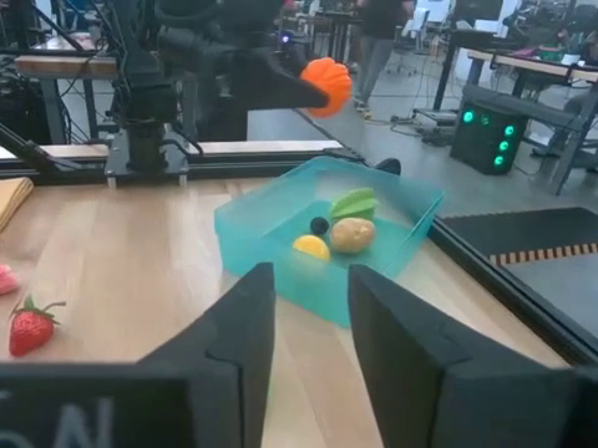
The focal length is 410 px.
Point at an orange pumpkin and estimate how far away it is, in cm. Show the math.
Location: (325, 74)
Edge pixels: (321, 58), (334, 114)
Span in pixels = sqrt((334 - 321)^2 + (114 - 58)^2) = 57 px
True span: about 5.8 cm
Distance = focal length * true span / span in pixels = 410 * 5.8 / 57 = 41.7 cm
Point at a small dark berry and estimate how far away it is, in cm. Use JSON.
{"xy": [319, 224], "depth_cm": 51.7}
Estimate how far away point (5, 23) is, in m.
1.690
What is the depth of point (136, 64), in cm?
56.9
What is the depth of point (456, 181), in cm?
290.7
